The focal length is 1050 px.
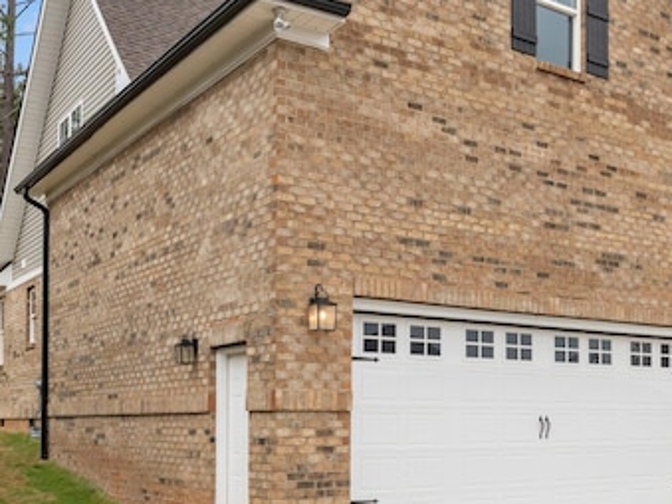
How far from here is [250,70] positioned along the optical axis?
10591 millimetres

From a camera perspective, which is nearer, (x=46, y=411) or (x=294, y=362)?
(x=294, y=362)

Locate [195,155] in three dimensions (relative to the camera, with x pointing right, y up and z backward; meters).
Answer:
(-1.55, 1.08, -11.81)

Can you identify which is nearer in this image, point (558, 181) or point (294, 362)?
point (294, 362)

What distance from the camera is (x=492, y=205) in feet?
37.3

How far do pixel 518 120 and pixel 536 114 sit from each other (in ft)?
1.02

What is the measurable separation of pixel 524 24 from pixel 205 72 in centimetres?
369

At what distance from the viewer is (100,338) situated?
14830 millimetres

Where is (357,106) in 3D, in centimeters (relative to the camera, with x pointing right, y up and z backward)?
(22, 147, -1048)

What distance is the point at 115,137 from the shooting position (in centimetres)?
1407

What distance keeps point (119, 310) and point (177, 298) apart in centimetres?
212

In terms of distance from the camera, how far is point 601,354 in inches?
491

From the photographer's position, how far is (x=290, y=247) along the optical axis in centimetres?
994

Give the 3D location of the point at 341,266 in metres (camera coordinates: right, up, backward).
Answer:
(0.06, -0.14, -10.25)

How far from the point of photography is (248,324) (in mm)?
10304

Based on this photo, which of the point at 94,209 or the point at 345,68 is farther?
the point at 94,209

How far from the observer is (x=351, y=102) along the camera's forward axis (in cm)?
1045

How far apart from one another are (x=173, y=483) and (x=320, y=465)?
8.90ft

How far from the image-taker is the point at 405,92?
1083cm

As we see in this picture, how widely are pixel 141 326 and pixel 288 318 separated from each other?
3913mm

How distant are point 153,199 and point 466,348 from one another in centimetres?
432

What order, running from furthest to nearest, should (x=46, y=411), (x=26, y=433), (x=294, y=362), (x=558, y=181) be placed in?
(x=26, y=433) > (x=46, y=411) > (x=558, y=181) > (x=294, y=362)

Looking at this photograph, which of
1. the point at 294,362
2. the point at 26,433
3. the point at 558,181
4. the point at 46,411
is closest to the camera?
the point at 294,362
